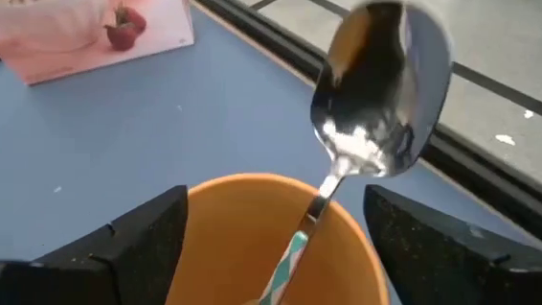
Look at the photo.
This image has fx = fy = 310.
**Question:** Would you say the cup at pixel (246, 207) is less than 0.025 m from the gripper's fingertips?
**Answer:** Yes

